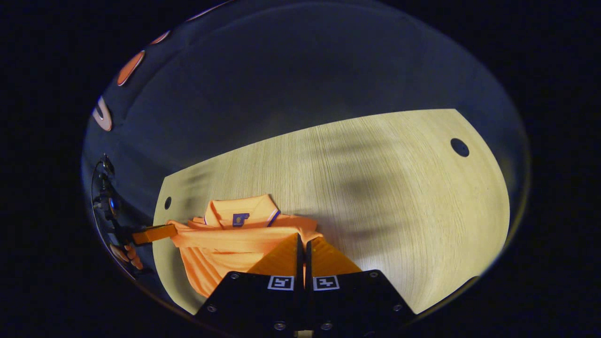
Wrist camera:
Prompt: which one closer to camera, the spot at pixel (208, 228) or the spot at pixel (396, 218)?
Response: spot at pixel (396, 218)

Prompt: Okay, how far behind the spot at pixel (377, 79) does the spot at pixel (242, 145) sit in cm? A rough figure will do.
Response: 17

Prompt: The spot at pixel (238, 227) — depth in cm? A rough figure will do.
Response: 24

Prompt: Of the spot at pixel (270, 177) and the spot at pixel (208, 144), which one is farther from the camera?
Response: spot at pixel (208, 144)

